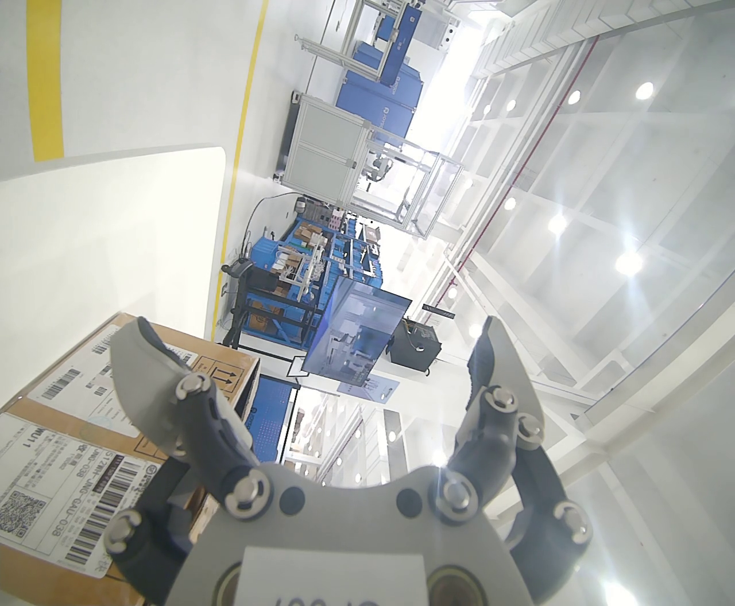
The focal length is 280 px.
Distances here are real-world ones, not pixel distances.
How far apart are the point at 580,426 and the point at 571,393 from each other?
0.674 metres

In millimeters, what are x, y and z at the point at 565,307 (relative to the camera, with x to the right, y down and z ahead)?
(5229, 2, 6508)

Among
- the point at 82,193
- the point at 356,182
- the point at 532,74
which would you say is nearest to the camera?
the point at 82,193

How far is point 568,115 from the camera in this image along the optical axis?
275.66 inches

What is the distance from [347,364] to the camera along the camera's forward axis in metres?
3.278

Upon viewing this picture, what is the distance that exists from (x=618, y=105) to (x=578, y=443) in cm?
730.7

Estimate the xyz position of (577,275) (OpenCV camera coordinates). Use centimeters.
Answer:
(536.4, -77.4, 628.3)

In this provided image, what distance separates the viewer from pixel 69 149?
2.395 ft

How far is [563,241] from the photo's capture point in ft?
22.200

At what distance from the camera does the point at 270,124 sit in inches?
95.31

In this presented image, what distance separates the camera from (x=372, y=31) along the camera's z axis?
7.029 meters

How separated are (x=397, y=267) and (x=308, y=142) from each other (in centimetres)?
608.3

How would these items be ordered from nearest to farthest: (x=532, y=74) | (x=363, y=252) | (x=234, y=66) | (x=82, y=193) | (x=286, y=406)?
(x=82, y=193) < (x=234, y=66) < (x=286, y=406) < (x=363, y=252) < (x=532, y=74)

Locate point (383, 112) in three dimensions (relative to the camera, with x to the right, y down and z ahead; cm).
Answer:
(74.1, -441.8, 607.1)

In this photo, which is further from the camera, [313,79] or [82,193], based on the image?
[313,79]

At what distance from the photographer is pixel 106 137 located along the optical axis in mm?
844

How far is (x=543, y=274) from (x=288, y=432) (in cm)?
746.1

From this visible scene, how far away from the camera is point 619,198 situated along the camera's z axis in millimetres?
5511

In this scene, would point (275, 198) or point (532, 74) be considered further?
point (532, 74)

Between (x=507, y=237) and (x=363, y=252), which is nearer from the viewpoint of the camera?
(x=363, y=252)

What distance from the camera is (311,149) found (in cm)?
299.3

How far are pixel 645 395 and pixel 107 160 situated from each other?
592.3cm

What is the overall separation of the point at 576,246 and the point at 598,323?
6.386 ft
